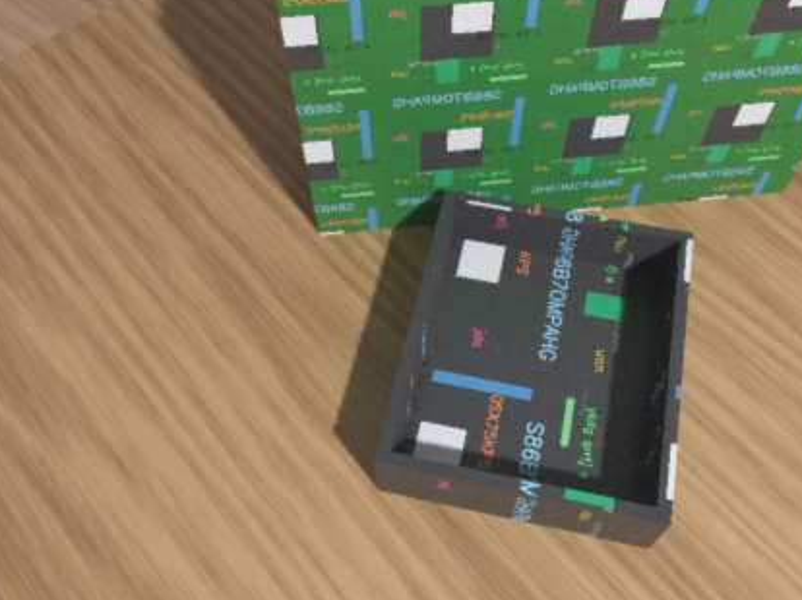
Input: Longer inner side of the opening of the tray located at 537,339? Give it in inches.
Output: 4.4 in.
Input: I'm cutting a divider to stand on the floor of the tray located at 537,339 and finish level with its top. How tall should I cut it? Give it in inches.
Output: 1.0 in.
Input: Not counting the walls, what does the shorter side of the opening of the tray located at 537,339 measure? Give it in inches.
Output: 3.6 in.
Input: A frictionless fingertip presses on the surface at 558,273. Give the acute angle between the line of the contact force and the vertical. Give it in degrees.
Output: 0 deg.
